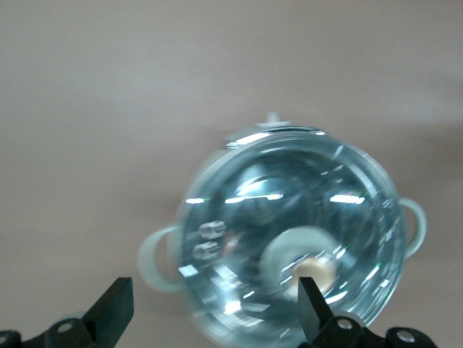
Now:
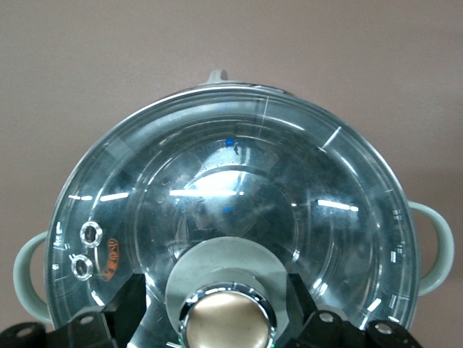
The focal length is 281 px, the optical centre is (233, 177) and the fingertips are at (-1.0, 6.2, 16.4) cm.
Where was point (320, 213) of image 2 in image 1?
[333, 206]
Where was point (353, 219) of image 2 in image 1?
[360, 209]
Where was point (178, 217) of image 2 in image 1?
[248, 213]
